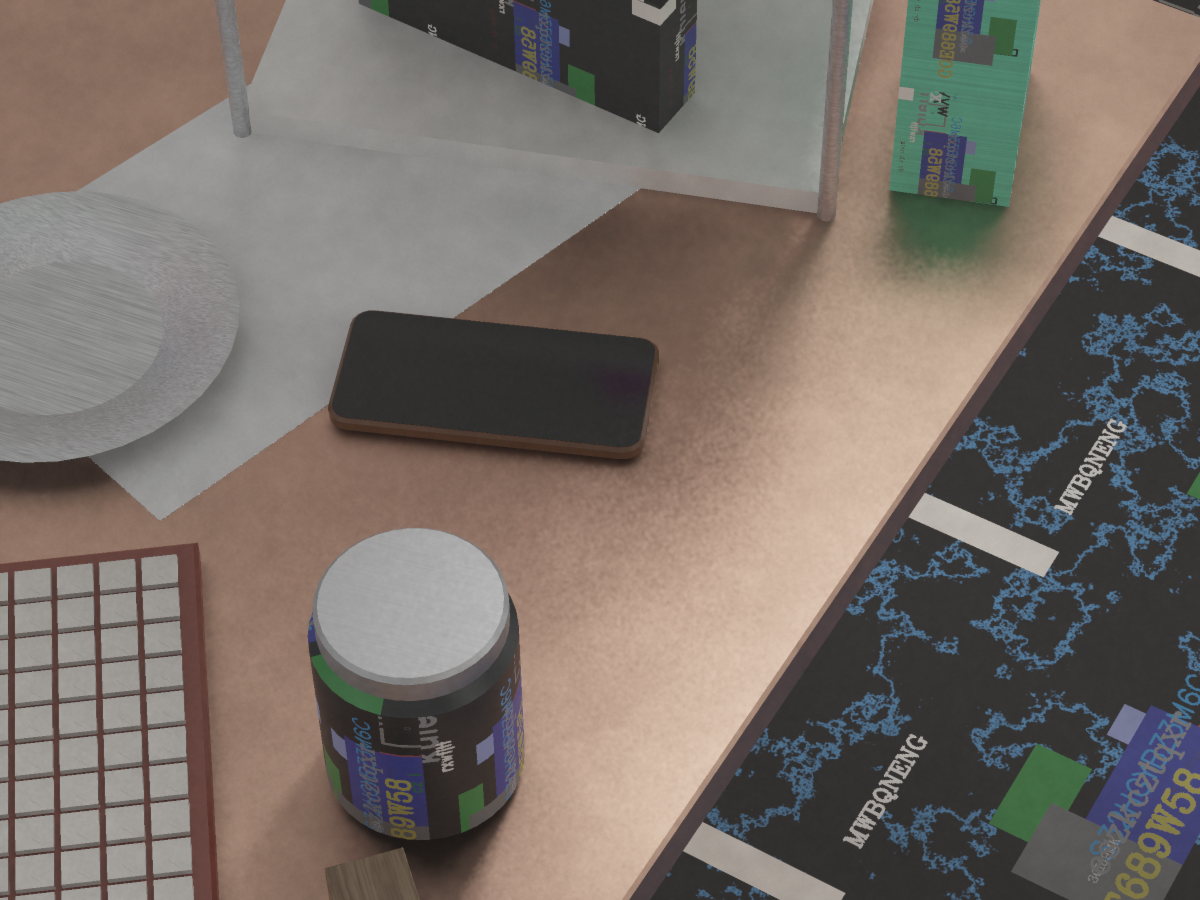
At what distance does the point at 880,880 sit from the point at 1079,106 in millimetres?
725

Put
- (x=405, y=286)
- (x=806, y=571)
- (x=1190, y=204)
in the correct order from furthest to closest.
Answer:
(x=1190, y=204) → (x=405, y=286) → (x=806, y=571)

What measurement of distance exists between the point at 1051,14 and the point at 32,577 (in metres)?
0.638

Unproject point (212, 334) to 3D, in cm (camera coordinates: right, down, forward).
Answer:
(-18.8, -5.6, 139.7)

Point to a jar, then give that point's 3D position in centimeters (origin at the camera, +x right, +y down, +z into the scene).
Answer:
[417,683], at (-7.2, 9.2, 114.0)

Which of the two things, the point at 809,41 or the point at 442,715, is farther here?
the point at 809,41

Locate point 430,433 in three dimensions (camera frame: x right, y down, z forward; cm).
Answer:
(-8.0, -0.8, 136.6)

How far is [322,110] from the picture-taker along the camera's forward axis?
149.6 cm

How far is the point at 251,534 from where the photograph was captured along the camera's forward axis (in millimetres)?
1335

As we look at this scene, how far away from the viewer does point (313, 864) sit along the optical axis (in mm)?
1220

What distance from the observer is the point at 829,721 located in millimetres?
2139

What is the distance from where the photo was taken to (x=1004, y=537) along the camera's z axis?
7.379ft

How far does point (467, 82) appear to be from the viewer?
150.9cm

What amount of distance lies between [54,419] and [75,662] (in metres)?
0.152

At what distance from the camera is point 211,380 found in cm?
137.6

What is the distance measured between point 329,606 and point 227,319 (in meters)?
0.280

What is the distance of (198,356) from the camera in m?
1.389

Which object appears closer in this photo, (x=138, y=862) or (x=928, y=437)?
(x=138, y=862)
